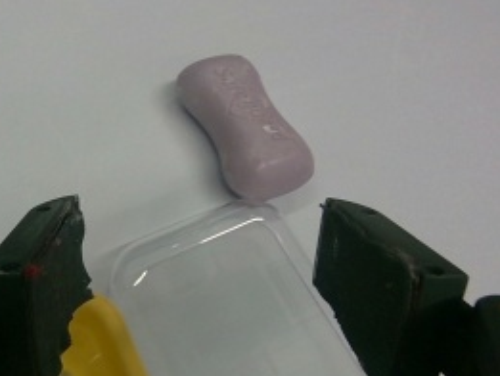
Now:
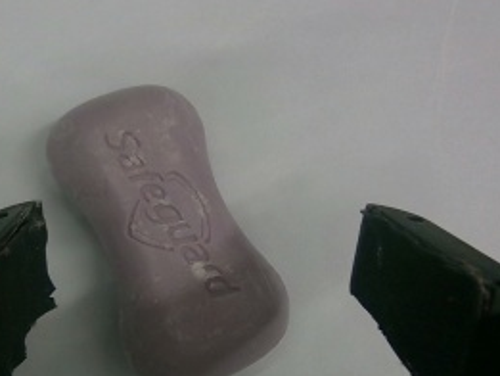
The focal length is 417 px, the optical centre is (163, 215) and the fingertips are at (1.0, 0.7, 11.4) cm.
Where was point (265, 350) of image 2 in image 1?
[304, 177]
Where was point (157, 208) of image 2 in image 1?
[243, 102]
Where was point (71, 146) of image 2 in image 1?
[195, 76]
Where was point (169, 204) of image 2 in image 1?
[249, 101]
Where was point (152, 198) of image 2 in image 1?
[240, 98]
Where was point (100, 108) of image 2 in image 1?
[209, 60]
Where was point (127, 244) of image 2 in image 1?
[227, 119]
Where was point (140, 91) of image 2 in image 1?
[229, 55]
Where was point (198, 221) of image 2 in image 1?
[264, 108]
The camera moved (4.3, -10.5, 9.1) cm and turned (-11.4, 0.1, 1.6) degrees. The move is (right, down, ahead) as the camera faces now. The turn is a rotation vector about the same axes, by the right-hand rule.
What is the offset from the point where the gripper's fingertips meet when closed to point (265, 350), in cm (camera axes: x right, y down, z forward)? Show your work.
In image 1: (304, 177)
Lens distortion: small
Without the rotation = (304, 177) rotated by (11.4, -0.1, -1.6) degrees = (306, 87)
Parallax in y = 87 - 350 = -263 px
Pixels from centre = 87 - 215 = -128 px
Depth = (focal length · move down - pixels from centre · move ahead) / parallax = (417 · (-10.5) - (-128) · 9.1) / (-263) = (-4378.5 - (-1164.8)) / (-263) = -3213.7 / (-263) = 12.2 cm
Right of the camera = (x - centre x) · depth / focal length = (265 - 163) · 12.2 / 417 = 3.0 cm
Down from the camera = (y - centre y) · depth / focal length = (350 - 215) · 12.2 / 417 = 3.9 cm
Offset = (right, down, depth) - fingertips = (3.0, 3.9, 12.2) - (1.0, 0.7, 11.4) = (2.0, 3.2, 0.8) cm
Between the fingers? no
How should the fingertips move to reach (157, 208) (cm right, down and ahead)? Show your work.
In image 1: (243, 102)
Lens distortion: small
Without the rotation = (243, 102) rotated by (11.4, -0.1, -1.6) degrees = (244, 4)
Parallax in y = 4 - 208 = -204 px
Pixels from centre = 4 - 215 = -211 px
Depth = (focal length · move down - pixels from centre · move ahead) / parallax = (417 · (-10.5) - (-211) · 9.1) / (-204) = (-4378.5 - (-1920.1)) / (-204) = -2458.4 / (-204) = 12.1 cm
Right of the camera = (x - centre x) · depth / focal length = (157 - 163) · 12.1 / 417 = -0.2 cm
Down from the camera = (y - centre y) · depth / focal length = (208 - 215) · 12.1 / 417 = -0.2 cm
Offset = (right, down, depth) - fingertips = (-0.2, -0.2, 12.1) - (1.0, 0.7, 11.4) = (-1.2, -0.9, 0.7) cm
Between the fingers? maybe
